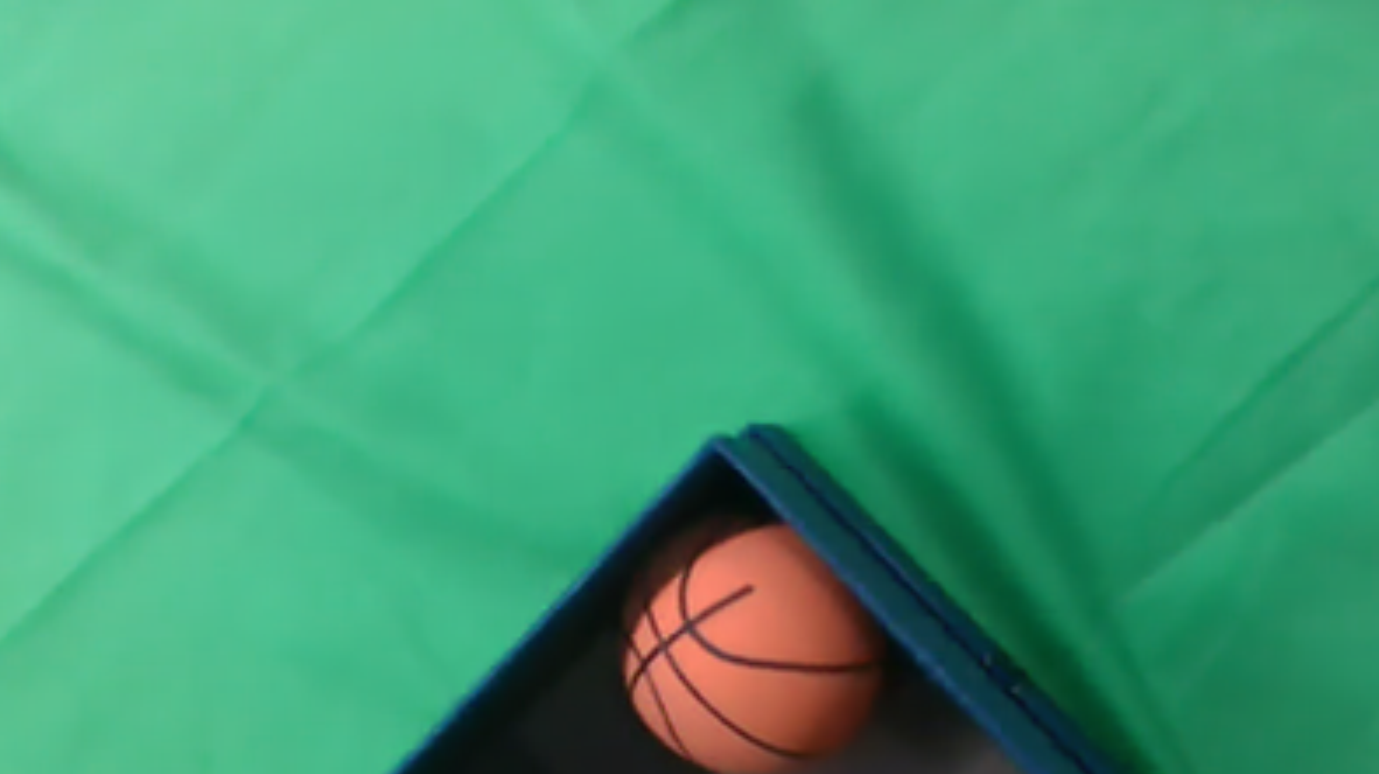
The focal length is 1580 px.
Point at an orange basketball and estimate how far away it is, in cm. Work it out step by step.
Pixel: (754, 646)
Endpoints: (673, 576), (834, 751)
Apparent size = sqrt((834 - 673)^2 + (751 - 576)^2) = 238 px
True size: about 5.2 cm
Depth = focal length * true size / apparent size = 1580 * 5.2 / 238 = 34.5 cm
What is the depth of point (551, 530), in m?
0.404
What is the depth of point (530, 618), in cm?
40.7
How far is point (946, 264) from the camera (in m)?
0.382
